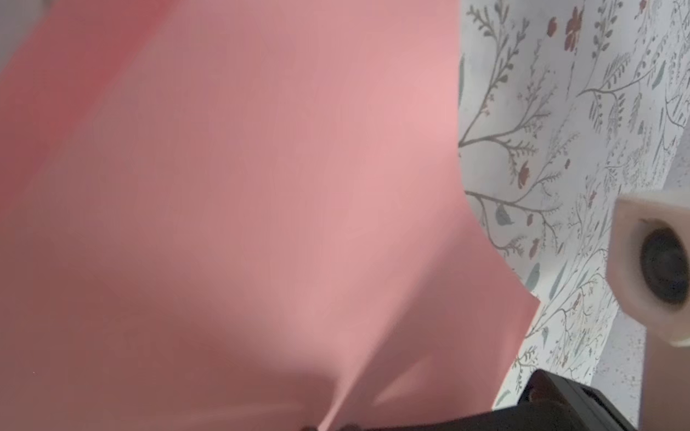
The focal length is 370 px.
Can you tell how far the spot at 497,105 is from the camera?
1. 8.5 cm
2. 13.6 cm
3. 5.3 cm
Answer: 2
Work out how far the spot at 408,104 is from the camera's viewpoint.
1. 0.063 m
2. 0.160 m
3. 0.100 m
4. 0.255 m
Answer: 3
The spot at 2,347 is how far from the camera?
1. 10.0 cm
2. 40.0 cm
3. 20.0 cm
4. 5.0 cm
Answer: 4
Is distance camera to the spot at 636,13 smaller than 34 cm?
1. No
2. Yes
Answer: 2
